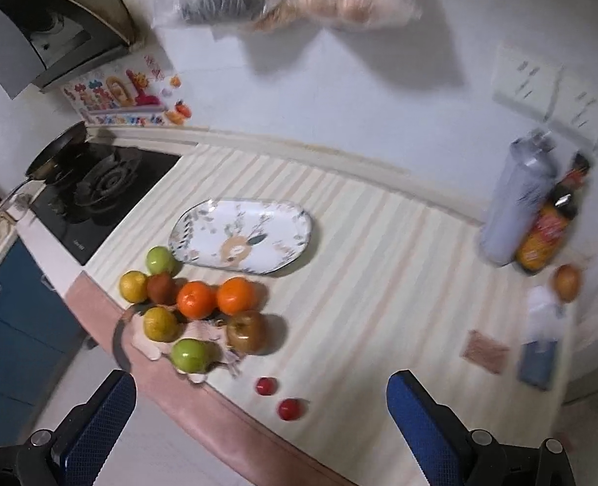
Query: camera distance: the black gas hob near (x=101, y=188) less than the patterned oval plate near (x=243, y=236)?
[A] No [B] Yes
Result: A
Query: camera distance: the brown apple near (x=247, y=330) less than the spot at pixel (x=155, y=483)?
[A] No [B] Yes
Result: B
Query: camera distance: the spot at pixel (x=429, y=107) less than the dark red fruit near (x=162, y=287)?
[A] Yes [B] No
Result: A
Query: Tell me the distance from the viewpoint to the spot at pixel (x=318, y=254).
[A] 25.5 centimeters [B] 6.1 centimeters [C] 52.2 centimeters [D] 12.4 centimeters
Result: C
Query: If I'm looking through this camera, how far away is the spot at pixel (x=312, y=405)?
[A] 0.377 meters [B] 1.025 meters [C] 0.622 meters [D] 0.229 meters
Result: A
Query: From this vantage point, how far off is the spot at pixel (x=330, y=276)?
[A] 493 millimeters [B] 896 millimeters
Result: A
